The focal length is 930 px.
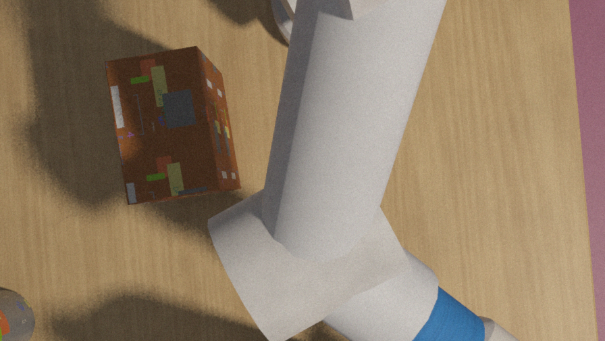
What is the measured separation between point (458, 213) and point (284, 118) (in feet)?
1.250

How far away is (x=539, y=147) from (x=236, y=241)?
37.7cm

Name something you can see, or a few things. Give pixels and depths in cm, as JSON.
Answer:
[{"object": "box", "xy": [171, 126], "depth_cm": 62.1}]

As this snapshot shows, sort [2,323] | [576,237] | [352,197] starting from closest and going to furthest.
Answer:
1. [352,197]
2. [2,323]
3. [576,237]

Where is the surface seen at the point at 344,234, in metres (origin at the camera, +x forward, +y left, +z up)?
(0.459, -0.021, -0.032)

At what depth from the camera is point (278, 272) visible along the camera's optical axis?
0.473 metres

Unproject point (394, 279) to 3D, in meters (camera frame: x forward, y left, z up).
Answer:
(0.499, -0.050, -0.059)

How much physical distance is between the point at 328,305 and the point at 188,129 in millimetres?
188

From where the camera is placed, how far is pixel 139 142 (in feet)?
2.039

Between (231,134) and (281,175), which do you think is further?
(231,134)

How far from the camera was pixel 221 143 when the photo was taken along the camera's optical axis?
67.7cm

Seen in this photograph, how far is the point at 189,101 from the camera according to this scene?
24.45 inches

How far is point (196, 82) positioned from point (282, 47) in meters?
0.172

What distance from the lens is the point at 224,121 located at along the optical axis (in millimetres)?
730

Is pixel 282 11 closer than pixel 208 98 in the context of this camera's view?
No

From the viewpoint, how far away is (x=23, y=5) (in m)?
0.785

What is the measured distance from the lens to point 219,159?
0.645 m

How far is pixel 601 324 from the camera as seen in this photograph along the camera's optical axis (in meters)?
1.371
